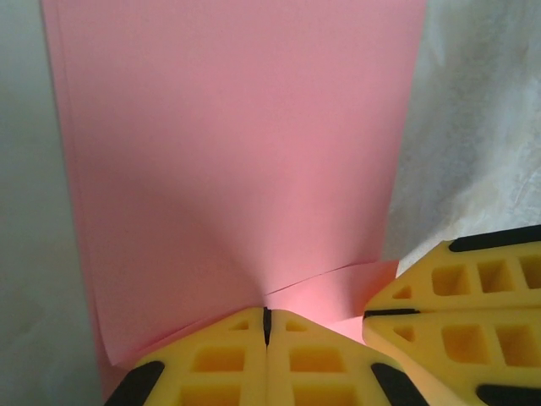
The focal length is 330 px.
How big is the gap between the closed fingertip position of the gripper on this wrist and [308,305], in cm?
1.9

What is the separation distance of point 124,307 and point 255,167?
1.62 inches

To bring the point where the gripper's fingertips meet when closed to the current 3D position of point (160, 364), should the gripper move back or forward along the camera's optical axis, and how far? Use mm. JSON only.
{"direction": "back", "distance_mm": 30}

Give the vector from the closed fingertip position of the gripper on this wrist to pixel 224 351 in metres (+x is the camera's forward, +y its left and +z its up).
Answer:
(-0.022, 0.010, 0.003)

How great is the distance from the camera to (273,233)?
0.088 meters

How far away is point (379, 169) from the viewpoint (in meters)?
0.111

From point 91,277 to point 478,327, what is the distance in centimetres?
9.7

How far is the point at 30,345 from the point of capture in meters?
0.058

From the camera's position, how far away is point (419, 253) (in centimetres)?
15.2

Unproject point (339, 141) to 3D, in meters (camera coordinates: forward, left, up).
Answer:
(0.094, -0.021, 0.018)

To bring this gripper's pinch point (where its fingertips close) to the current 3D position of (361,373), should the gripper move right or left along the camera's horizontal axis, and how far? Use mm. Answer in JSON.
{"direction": "right", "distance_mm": 17}

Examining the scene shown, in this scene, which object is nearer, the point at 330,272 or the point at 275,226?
the point at 275,226

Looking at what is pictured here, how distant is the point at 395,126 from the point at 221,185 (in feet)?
0.221

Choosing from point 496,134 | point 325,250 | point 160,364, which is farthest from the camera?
point 496,134

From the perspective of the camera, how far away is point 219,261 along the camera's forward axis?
0.261ft

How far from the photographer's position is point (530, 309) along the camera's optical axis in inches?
3.45

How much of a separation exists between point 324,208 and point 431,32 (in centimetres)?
6.9

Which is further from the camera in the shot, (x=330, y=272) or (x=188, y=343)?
(x=330, y=272)

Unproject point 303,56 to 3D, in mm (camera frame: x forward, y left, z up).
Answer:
(77, -9, 35)

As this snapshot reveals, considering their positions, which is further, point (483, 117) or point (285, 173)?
point (483, 117)

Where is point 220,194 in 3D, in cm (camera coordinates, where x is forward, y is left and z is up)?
(7.4, 1.0, 0.3)

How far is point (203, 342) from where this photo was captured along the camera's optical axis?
0.236 ft

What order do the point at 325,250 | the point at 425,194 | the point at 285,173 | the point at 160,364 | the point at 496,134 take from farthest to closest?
1. the point at 496,134
2. the point at 425,194
3. the point at 325,250
4. the point at 285,173
5. the point at 160,364

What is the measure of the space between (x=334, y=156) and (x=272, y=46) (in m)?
0.036

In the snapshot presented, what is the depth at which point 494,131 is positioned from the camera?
0.167m

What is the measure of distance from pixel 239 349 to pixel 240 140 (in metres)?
0.045

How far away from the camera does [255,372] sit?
61 mm
